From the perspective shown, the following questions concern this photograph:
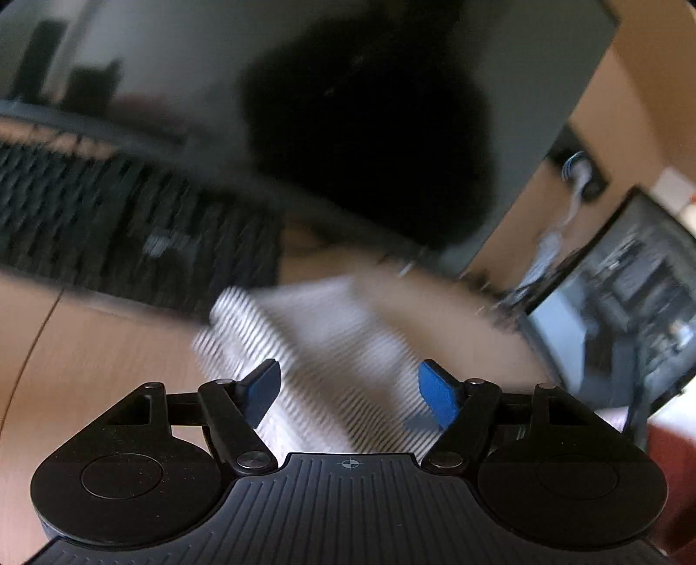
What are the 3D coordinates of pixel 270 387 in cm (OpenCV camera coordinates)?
(-3.5, 4.4, 13.0)

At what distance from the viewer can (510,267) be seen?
2.119ft

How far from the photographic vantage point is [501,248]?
610 millimetres

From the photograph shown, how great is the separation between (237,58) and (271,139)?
76 mm

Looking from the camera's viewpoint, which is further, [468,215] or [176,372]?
[468,215]

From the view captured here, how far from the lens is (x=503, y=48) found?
0.671 feet

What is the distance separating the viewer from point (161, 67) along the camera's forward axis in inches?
6.97

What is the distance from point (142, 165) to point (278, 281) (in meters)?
0.18

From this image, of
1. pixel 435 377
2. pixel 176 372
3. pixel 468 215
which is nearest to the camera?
pixel 435 377

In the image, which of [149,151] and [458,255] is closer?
[149,151]

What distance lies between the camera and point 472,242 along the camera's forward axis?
334 mm

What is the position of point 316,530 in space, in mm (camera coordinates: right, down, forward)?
(-6, 39, 40)

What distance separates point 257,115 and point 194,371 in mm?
207

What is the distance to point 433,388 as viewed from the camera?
0.12 m

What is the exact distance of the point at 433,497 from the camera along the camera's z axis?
47mm

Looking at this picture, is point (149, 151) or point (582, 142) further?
point (582, 142)

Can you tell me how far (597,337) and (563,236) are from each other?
0.24 m

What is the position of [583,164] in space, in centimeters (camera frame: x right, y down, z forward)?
(40.7, -21.2, 43.5)

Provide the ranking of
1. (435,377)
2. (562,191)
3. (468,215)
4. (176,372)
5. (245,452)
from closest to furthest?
(245,452), (435,377), (176,372), (468,215), (562,191)

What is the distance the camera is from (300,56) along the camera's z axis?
0.20 m

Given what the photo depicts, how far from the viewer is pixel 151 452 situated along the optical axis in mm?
53

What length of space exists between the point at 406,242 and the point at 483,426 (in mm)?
265

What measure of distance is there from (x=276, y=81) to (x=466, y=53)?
16.0 cm
